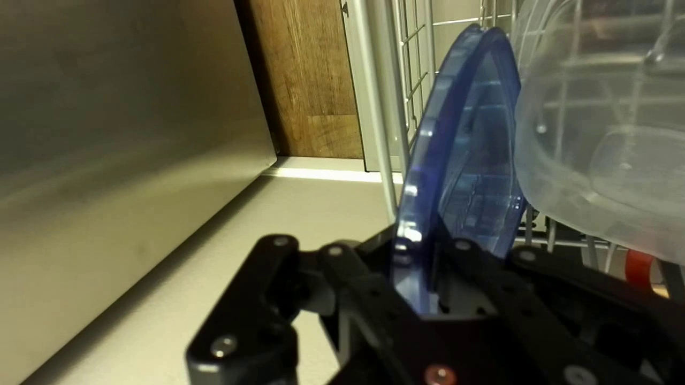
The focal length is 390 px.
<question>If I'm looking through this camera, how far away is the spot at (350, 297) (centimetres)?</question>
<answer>9.9 centimetres.</answer>
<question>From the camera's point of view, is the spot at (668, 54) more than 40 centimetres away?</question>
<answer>No.</answer>
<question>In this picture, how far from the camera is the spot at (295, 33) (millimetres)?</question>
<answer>876 millimetres.</answer>
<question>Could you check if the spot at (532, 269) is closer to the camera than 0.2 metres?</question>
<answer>Yes.</answer>
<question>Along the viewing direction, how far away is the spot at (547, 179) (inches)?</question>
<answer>8.8 inches.</answer>
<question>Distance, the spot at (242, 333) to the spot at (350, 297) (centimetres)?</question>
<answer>2.7 centimetres.</answer>
